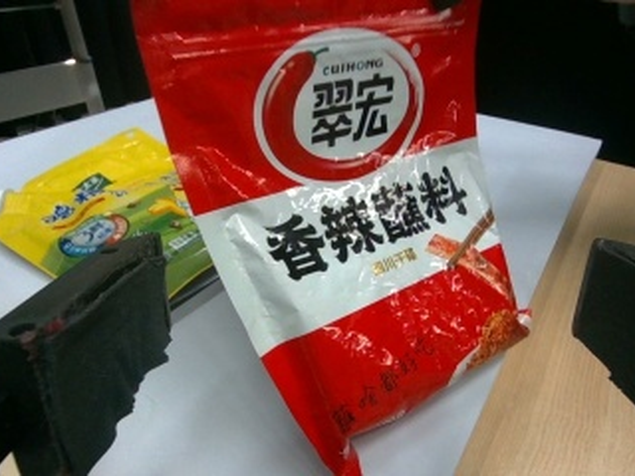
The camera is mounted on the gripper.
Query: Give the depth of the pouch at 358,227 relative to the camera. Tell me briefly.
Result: The pouch at 358,227 sits about 7.5 inches away.
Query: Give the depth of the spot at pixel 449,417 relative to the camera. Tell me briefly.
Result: The spot at pixel 449,417 sits about 7.7 inches away.
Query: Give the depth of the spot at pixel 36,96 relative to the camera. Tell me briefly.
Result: The spot at pixel 36,96 sits about 61.9 inches away.
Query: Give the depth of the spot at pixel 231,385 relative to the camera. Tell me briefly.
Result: The spot at pixel 231,385 sits about 8.2 inches away.
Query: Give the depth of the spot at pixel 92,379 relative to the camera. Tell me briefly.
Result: The spot at pixel 92,379 sits about 2.5 inches away.
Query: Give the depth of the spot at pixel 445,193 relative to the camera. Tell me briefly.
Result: The spot at pixel 445,193 sits about 8.4 inches away.
